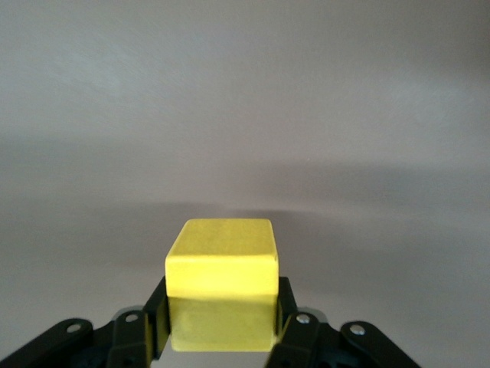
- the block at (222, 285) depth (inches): 5
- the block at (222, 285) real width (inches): 2
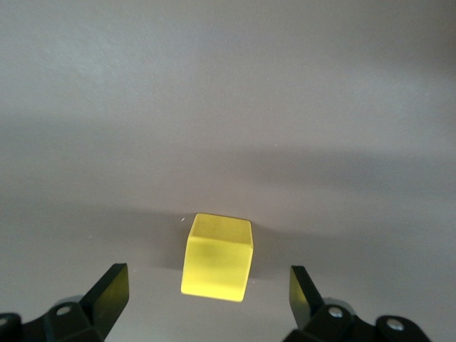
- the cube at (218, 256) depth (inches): 8
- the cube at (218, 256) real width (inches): 2
